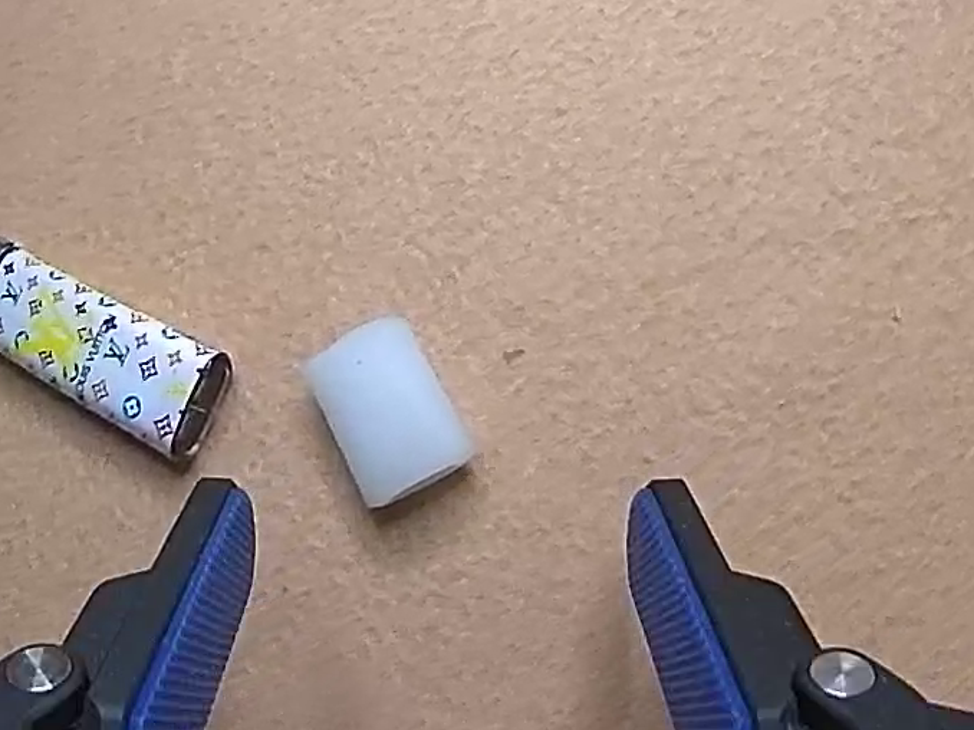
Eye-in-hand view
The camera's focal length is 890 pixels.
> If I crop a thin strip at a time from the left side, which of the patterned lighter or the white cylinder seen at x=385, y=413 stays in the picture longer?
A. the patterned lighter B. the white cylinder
B
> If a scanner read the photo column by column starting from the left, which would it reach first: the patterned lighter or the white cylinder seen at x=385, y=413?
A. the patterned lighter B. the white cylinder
A
